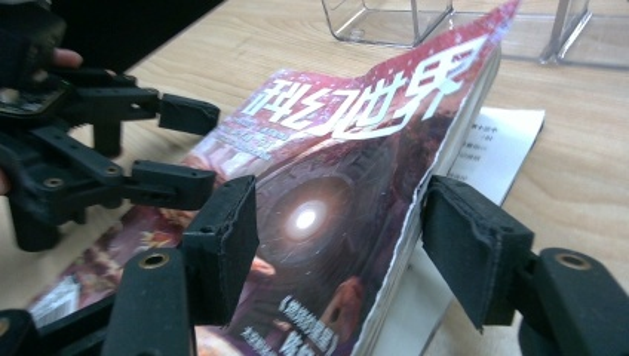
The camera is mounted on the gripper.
Input: what depth is the white inner page at x=493, y=149 at
Answer in centimeters.
Output: approximately 15.2 cm
Input: What's the camera-distance offset of the point at x=261, y=310 beyond the point at x=481, y=282 (centimeters)?
Output: approximately 4.4 cm
Input: Order the point at x=557, y=111 and the point at x=367, y=46 by distance to the camera: which is closest?
Output: the point at x=557, y=111
Input: How far apart are the point at x=557, y=111 and the point at x=18, y=131 in real space, point to point (centimeters)?
Output: approximately 25.9 cm
Input: I'd like the distance from the camera to the point at x=98, y=229. Answer in centimeters.
Output: approximately 22.1 cm
Input: Depth estimate for the point at x=355, y=52, please. Answer in centimeters.
Output: approximately 25.3 cm
